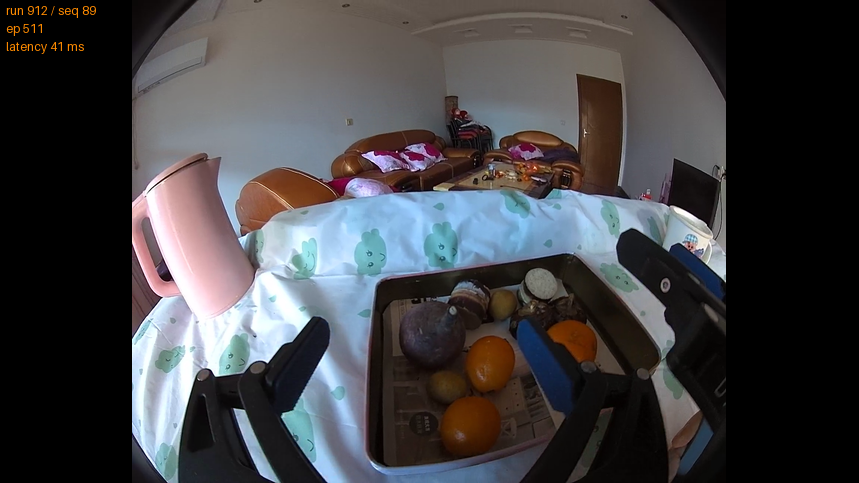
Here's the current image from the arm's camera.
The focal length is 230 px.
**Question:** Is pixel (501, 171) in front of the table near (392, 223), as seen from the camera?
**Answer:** No.

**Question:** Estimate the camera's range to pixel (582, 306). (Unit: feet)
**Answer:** 0.6 feet.

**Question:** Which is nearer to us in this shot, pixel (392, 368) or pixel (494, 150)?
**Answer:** Pixel (392, 368).

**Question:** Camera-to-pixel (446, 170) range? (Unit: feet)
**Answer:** 8.6 feet.

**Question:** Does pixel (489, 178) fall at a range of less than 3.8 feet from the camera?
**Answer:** No.

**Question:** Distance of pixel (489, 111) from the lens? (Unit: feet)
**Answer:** 11.9 feet.

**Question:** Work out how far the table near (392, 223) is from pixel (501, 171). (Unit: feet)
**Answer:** 6.4 feet.

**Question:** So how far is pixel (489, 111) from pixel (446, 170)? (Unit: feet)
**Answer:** 7.3 feet.

